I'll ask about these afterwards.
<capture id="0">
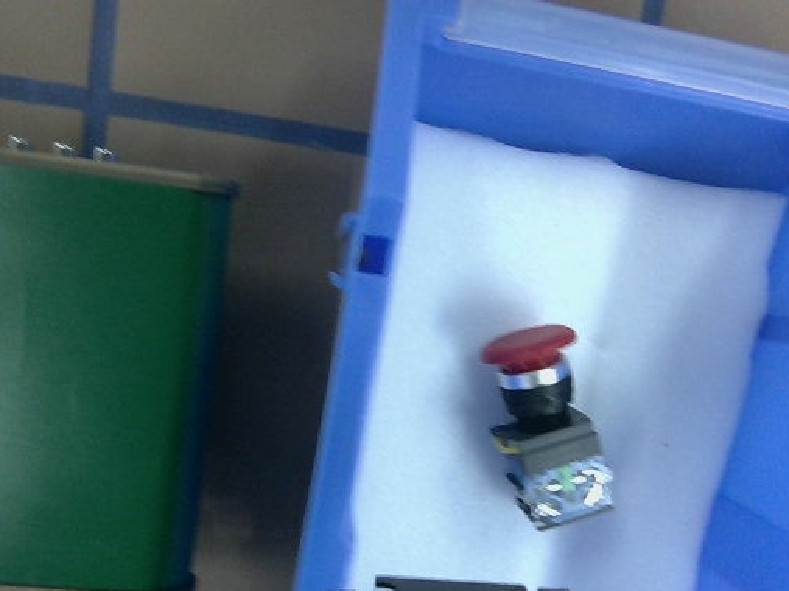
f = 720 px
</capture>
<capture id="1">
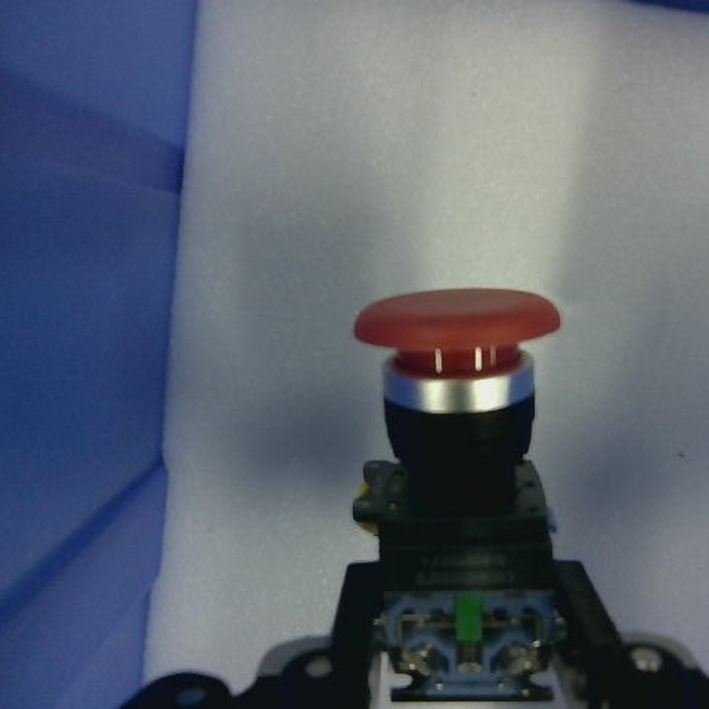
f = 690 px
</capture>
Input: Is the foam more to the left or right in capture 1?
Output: Right
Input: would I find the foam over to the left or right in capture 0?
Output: Right
